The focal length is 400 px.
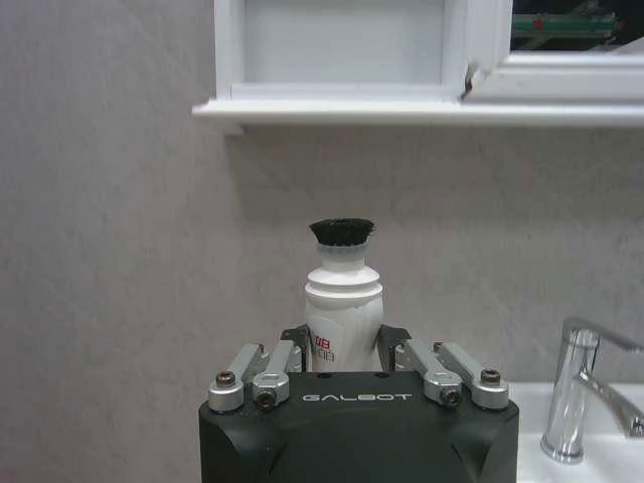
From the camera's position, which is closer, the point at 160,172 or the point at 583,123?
the point at 583,123

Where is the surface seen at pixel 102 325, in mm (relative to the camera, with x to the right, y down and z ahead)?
(-337, 120, 596)

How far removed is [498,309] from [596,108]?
29.5 cm

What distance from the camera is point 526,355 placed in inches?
23.66

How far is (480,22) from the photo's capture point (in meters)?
0.424

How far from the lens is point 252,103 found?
44.0 centimetres

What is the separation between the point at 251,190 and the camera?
56.7 cm

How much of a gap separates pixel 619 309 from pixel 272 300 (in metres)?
0.523

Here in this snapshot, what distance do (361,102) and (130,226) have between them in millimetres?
376

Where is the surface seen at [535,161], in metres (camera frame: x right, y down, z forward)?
(0.302, -0.121, 0.559)

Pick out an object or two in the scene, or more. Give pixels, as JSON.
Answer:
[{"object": "black cap", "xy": [342, 232]}]

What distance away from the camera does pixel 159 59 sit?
54.3cm

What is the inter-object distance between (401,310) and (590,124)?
1.095 feet

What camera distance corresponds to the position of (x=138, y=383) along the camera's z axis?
61.0 cm

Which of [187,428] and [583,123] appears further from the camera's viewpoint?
[187,428]

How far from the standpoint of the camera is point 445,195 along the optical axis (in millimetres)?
566

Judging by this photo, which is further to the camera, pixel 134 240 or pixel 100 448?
pixel 100 448

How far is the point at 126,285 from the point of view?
1.927ft
